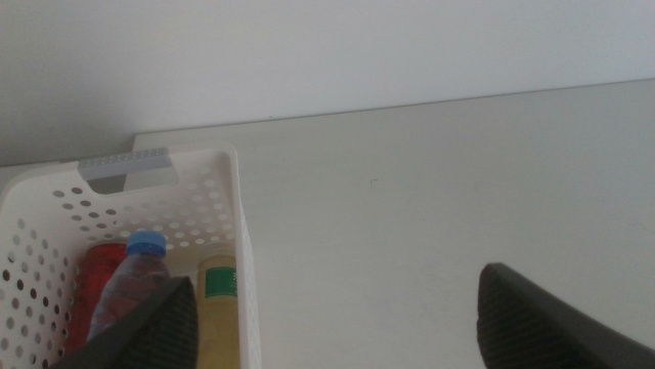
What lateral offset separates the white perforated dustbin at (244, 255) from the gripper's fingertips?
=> 2.4 inches to the left
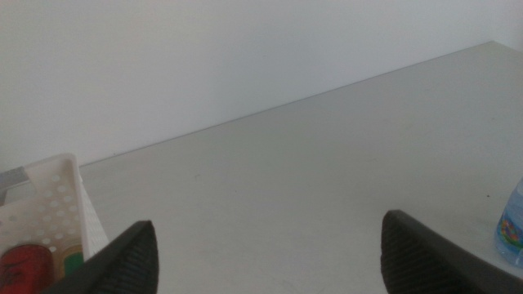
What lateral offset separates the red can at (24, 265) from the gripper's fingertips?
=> 10.5 inches to the left
